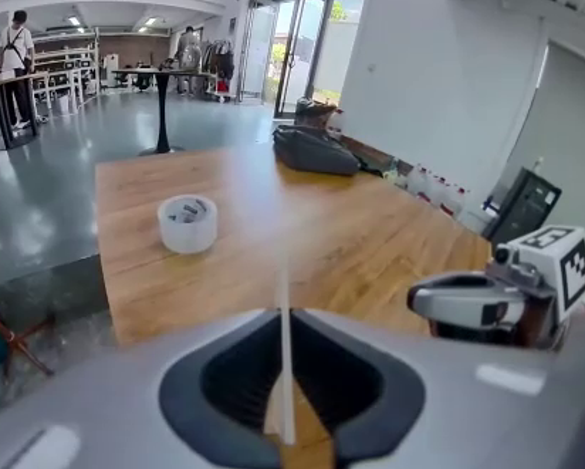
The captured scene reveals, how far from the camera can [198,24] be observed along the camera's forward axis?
12.431 feet

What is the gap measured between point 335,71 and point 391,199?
3453 mm

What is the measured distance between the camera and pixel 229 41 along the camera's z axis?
3719 millimetres

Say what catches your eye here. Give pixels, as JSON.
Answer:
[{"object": "card", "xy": [286, 314]}]

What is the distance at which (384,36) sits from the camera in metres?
2.029

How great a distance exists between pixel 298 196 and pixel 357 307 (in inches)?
13.90

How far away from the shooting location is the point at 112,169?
497 mm

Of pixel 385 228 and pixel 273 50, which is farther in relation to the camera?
pixel 273 50

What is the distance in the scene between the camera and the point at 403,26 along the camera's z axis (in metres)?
1.804

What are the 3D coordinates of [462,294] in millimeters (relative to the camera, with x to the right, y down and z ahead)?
(141, 54, 155)

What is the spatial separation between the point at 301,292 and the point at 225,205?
28.1 centimetres

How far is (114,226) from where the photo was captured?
357 millimetres

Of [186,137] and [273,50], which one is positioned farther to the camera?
[273,50]

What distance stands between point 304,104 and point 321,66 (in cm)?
96.7

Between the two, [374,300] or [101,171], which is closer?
[374,300]

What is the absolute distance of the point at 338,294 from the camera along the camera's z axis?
377 mm

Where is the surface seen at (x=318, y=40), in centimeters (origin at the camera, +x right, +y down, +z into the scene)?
(52.9, -343.3, 290.2)

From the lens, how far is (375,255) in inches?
19.02
